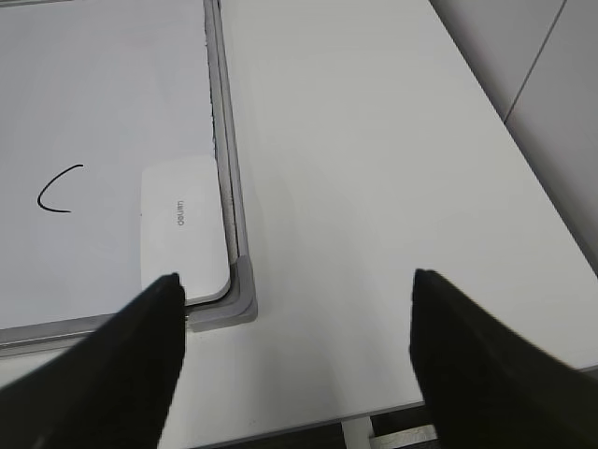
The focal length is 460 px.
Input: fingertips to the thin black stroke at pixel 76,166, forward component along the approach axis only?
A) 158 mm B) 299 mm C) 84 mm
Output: B
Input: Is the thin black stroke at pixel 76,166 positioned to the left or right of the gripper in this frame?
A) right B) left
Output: B
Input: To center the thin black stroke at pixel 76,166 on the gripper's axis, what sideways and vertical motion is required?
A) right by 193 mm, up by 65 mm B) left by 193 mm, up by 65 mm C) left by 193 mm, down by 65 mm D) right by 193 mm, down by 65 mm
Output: C
